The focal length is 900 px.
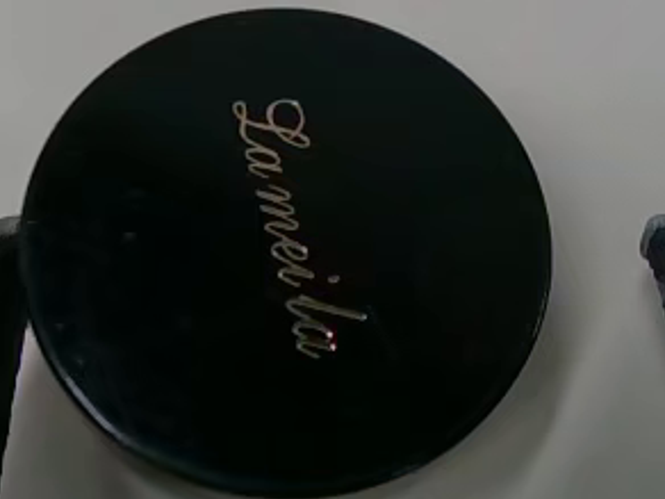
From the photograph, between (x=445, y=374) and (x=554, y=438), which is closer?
(x=445, y=374)

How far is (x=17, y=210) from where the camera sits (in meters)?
0.11

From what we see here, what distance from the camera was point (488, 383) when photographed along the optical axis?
0.269 feet

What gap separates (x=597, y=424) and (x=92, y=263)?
0.200 ft

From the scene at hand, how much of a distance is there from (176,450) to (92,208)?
2.4 centimetres

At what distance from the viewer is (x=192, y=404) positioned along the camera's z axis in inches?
3.08

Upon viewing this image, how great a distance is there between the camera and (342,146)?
0.09 m

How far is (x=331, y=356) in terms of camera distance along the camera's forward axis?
81 mm

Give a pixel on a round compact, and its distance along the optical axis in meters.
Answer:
(288, 249), 0.083 meters

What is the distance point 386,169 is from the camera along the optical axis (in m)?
0.09

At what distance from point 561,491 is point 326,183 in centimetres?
4.6

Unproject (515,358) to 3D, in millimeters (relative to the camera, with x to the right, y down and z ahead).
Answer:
(16, 10, 83)

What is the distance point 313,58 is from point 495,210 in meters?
0.02

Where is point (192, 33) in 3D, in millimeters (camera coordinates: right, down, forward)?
(-14, -22, 90)

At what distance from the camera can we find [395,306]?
0.08 metres

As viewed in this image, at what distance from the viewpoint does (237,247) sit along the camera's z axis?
83 millimetres

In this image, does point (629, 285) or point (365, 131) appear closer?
point (365, 131)
